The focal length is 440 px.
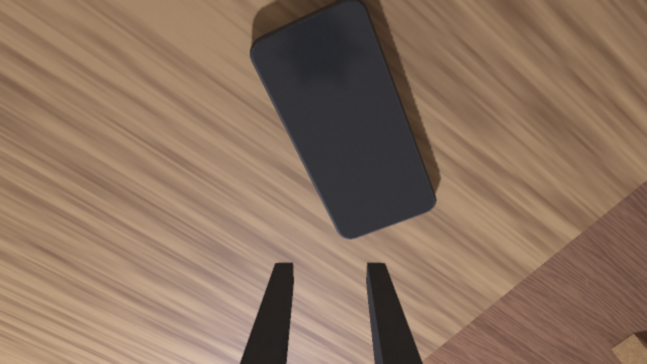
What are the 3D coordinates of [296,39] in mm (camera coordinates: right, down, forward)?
(-15, -77, 241)

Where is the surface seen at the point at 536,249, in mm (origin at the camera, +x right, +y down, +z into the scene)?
(152, 48, 316)

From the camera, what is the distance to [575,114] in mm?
271

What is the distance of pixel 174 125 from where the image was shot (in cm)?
27.1

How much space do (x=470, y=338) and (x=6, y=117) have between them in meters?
1.316

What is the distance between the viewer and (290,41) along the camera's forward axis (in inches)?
9.50

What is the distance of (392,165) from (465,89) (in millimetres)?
62

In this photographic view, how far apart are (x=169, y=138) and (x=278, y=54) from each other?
88 mm

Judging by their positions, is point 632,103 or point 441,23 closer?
point 441,23

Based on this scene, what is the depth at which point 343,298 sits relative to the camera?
335 millimetres

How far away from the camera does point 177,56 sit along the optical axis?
0.827 feet

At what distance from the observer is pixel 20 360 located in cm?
36.1

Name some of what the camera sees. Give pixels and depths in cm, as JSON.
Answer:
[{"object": "phone", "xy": [345, 117], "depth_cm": 26.1}]

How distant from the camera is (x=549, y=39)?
250 mm

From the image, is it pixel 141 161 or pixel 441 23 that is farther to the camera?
pixel 141 161

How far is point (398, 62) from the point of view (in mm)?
255

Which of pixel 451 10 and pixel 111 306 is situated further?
pixel 111 306

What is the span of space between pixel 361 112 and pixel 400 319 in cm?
15.9
